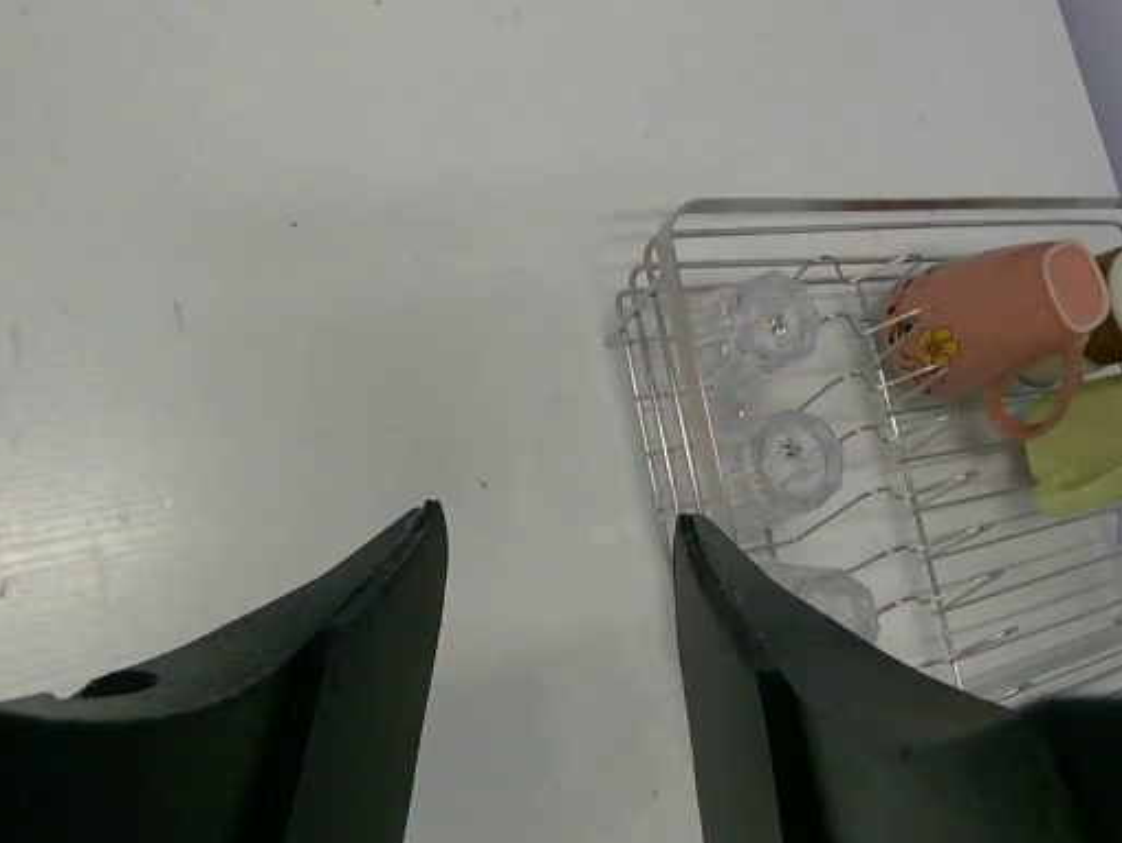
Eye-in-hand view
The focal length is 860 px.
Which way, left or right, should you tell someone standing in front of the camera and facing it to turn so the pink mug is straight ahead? left
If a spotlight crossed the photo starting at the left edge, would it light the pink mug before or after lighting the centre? after
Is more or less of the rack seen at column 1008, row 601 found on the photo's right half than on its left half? more
